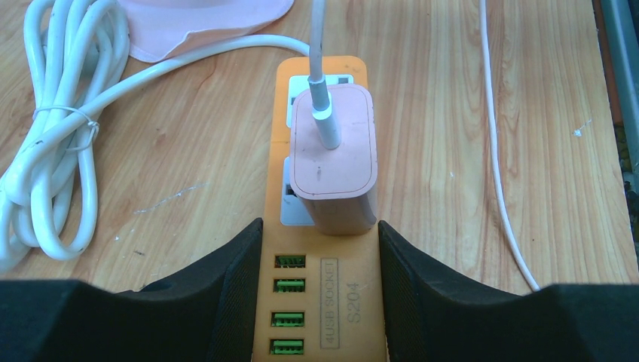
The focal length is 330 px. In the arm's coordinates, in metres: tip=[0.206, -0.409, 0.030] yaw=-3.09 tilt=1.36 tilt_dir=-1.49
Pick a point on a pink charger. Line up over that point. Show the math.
Pink charger: pixel (334, 158)
Where the gripper would land: (323, 224)
Offset right in the picture: about 0.009 m
Offset up in the picture: about 0.001 m
Picture right, in the arm's axes = (cos(yaw), sin(yaw)) = (cos(-3.09), sin(-3.09)) = (-0.999, -0.052)
Picture up, in the arm's axes = (-sin(yaw), cos(yaw)) = (0.052, -0.999)
Move = offset right * picture right + offset up * picture up = 0.009 * (-0.999, -0.052) + 0.001 * (0.052, -0.999) = (-0.009, -0.001) m
New position = tip + move = (0.206, -0.409) + (-0.009, -0.001) = (0.197, -0.410) m
Distance to move = sqrt((-0.009)^2 + (-0.001)^2) = 0.009 m
Already lined up (within 0.02 m)? 0.009 < 0.02, so yes
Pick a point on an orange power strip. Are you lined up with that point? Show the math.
Orange power strip: pixel (324, 325)
Where the gripper would land: (323, 224)
Offset right in the picture: about 0.002 m
Offset up in the picture: about -0.043 m
Picture right, in the arm's axes = (cos(yaw), sin(yaw)) = (cos(-3.09), sin(-3.09)) = (-0.999, -0.052)
Picture up, in the arm's axes = (-sin(yaw), cos(yaw)) = (0.052, -0.999)
Move = offset right * picture right + offset up * picture up = 0.002 * (-0.999, -0.052) + (-0.043) * (0.052, -0.999) = (-0.004, 0.043) m
New position = tip + move = (0.206, -0.409) + (-0.004, 0.043) = (0.202, -0.366) m
Distance to move = sqrt((-0.004)^2 + 0.043^2) = 0.043 m
Lined up (within 0.02 m)? 0.043 >= 0.02, so no
